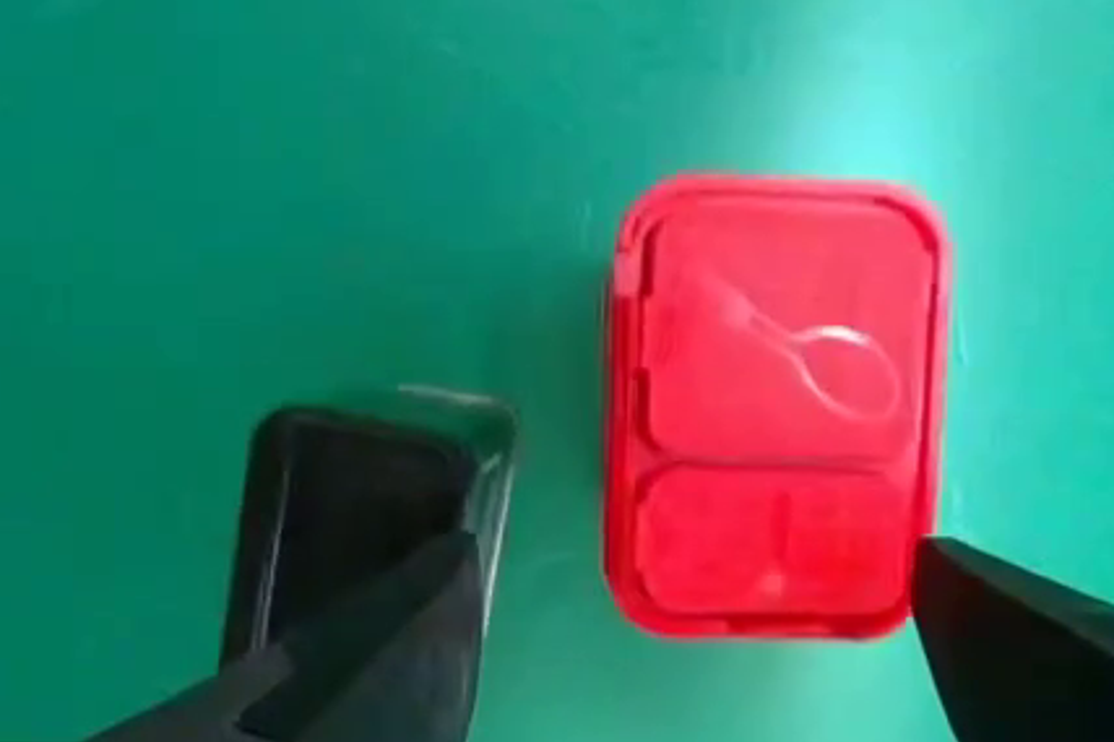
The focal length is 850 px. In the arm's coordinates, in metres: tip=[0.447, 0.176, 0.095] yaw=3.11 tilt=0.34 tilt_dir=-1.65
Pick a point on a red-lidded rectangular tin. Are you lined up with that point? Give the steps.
Red-lidded rectangular tin: at (776, 404)
Spot straight below the gripper: (701, 564)
Gap right in the image ≈ 0.010 m
Gap up in the image ≈ 0.021 m
Image right, in the arm's axes = (cos(yaw), sin(yaw)) = (cos(3.11), sin(3.11)) = (-1.000, 0.032)
Image up, in the arm's axes = (-sin(yaw), cos(yaw)) = (-0.032, -1.000)
Move = gap right * image right + gap up * image up = 0.010 * (-1.000, 0.032) + 0.021 * (-0.032, -1.000) = (-0.011, -0.021) m
Goal = tip + move = (0.447, 0.176) + (-0.011, -0.021) = (0.436, 0.155) m
Distance to move = sqrt((-0.011)^2 + (-0.021)^2) = 0.024 m
Lined up (within 0.02 m)? 0.024 >= 0.02, so no
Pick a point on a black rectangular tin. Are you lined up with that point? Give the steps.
Black rectangular tin: at (360, 508)
Spot straight below the gripper: (701, 564)
Gap right in the image ≈ -0.045 m
Gap up in the image ≈ 0.007 m
Image right, in the arm's axes = (cos(yaw), sin(yaw)) = (cos(3.11), sin(3.11)) = (-1.000, 0.032)
Image up, in the arm's axes = (-sin(yaw), cos(yaw)) = (-0.032, -1.000)
Move = gap right * image right + gap up * image up = -0.045 * (-1.000, 0.032) + 0.007 * (-0.032, -1.000) = (0.045, -0.008) m
Goal = tip + move = (0.447, 0.176) + (0.045, -0.008) = (0.492, 0.168) m
Distance to move = sqrt(0.045^2 + (-0.008)^2) = 0.046 m
Lined up (within 0.02 m)? 0.046 >= 0.02, so no
